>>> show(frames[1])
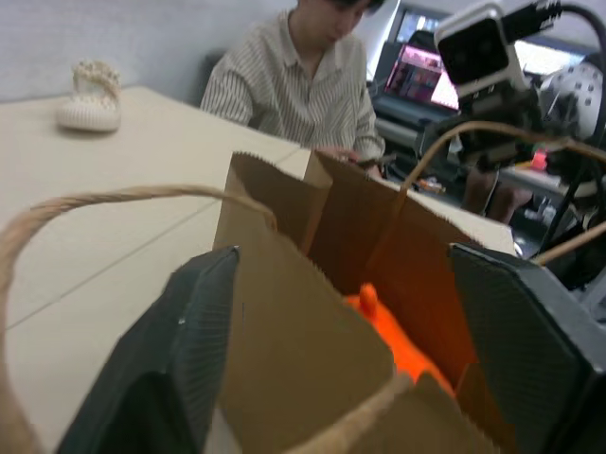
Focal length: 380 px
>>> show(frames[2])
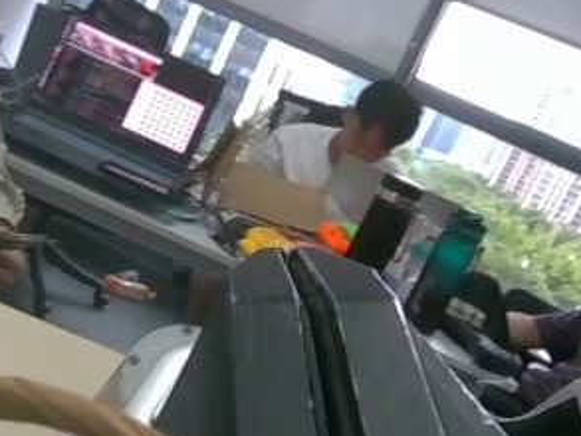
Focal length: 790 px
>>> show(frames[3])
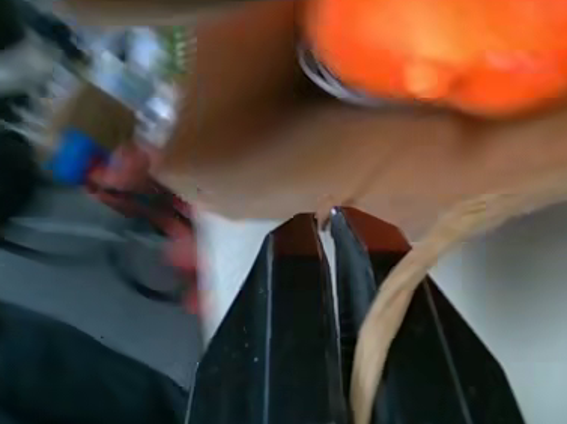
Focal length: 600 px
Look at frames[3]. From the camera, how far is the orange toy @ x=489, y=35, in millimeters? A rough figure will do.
141 millimeters.
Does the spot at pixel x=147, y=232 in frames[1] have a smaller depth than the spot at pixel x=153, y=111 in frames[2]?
Yes.
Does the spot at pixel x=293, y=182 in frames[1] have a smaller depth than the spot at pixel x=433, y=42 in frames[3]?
No.
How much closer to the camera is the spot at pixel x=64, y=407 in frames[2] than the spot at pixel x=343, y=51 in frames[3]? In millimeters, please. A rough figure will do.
94 millimeters.
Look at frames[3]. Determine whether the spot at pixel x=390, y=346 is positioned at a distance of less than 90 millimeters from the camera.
Yes.
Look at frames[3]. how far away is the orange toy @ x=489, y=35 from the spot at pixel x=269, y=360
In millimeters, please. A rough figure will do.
111 millimeters.
